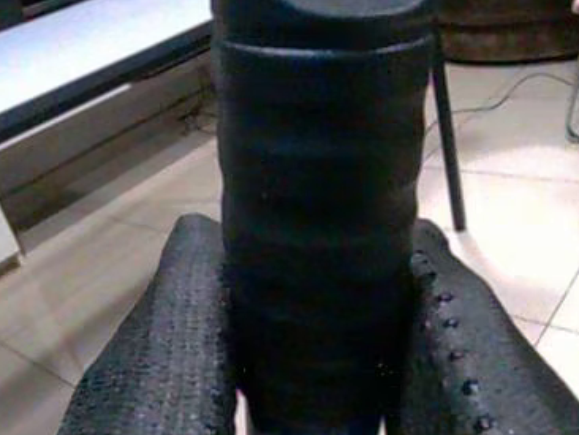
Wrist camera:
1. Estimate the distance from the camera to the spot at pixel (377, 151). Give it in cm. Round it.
7 cm.
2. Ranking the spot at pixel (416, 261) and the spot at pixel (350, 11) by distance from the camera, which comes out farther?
The spot at pixel (416, 261).
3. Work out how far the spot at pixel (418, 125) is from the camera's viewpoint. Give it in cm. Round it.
7 cm.
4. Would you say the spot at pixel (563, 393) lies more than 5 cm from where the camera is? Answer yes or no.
Yes.
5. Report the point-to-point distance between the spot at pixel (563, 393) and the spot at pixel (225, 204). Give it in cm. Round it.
4 cm.
